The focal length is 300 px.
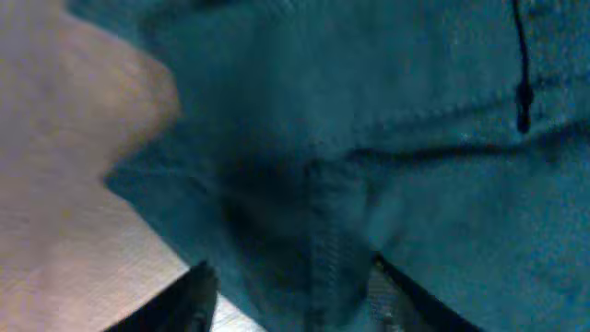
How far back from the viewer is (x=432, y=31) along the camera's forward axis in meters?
0.108

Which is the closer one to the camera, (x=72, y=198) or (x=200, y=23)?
(x=200, y=23)

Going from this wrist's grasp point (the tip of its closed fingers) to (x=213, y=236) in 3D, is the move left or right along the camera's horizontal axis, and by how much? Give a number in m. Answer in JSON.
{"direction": "left", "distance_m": 0.032}

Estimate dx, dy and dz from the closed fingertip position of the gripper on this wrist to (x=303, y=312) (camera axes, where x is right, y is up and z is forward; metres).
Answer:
(0.005, -0.029, 0.034)

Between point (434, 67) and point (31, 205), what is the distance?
0.172 metres

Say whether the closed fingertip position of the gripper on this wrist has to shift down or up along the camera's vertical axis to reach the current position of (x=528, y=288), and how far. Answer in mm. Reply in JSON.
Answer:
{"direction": "down", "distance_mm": 21}

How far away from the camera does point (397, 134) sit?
0.392ft

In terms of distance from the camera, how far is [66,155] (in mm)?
119

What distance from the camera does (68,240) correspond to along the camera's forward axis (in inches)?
5.01

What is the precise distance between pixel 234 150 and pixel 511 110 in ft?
0.367

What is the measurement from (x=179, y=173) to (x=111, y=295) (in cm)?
6.8

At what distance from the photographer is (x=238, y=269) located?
12.6 centimetres

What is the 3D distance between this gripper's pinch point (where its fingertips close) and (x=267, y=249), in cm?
3.0

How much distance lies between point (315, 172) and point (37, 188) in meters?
0.115

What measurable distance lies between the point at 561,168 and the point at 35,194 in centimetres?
22.0

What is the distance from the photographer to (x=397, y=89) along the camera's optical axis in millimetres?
114

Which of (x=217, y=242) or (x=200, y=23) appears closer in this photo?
(x=200, y=23)

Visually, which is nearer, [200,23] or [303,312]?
[200,23]

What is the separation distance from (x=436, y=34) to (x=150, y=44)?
10.4 cm

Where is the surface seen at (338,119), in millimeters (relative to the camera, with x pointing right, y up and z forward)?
(18, 17, 115)

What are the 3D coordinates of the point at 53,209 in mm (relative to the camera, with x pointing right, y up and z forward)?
(-100, -19, 124)

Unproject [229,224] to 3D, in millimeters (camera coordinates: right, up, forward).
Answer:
(-26, -24, 121)

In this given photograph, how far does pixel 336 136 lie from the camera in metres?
0.116

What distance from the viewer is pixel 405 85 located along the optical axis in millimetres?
114

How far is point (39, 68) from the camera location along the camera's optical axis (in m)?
0.112
